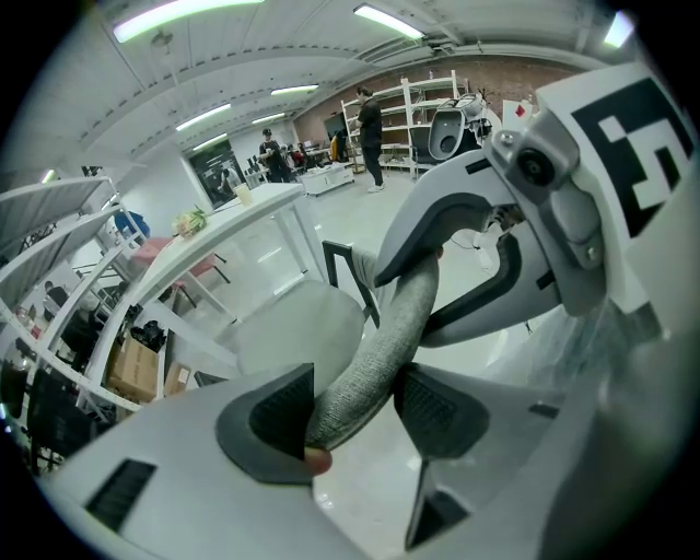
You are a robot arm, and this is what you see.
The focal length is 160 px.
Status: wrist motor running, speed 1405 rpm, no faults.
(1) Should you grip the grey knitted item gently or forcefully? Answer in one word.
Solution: Gently
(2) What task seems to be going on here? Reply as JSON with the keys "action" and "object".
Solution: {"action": "holding with two grippers", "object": "grey fabric item"}
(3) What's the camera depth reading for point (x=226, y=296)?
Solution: roughly 4.7 feet
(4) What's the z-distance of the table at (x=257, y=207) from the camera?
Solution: roughly 1.7 feet
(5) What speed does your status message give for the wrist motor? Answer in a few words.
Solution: 1405 rpm
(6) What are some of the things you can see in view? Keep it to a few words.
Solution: Grippers, grey cloth item, white table, shelves, chairs, cardboard box, people
